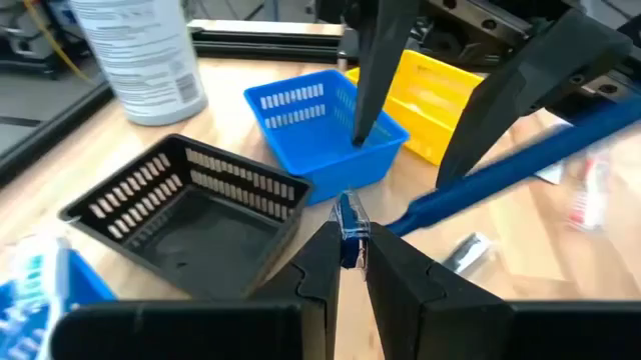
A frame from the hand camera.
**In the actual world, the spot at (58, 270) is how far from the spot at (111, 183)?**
~9 cm

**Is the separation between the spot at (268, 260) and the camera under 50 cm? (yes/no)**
yes

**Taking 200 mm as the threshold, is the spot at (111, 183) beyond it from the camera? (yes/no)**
yes

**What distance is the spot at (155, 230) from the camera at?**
~28 cm

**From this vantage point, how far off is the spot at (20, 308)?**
~17 cm

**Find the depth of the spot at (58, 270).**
~18 cm

